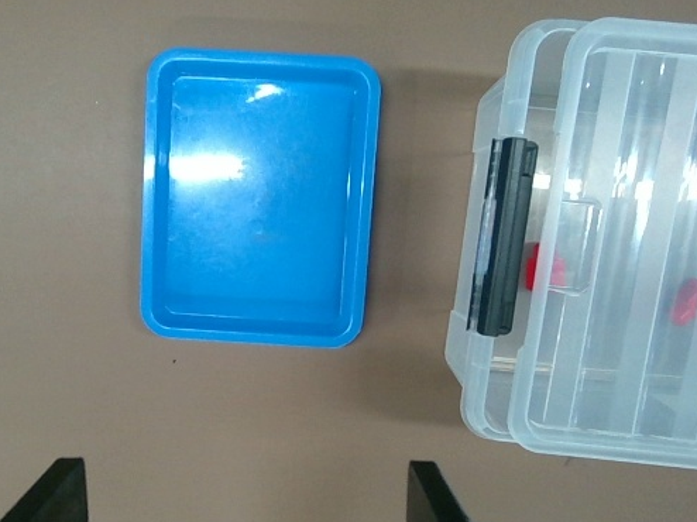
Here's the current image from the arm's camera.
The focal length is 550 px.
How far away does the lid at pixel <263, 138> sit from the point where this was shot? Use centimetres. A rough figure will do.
65 centimetres from the camera.

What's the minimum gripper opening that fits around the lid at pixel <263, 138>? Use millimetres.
About 262 millimetres.

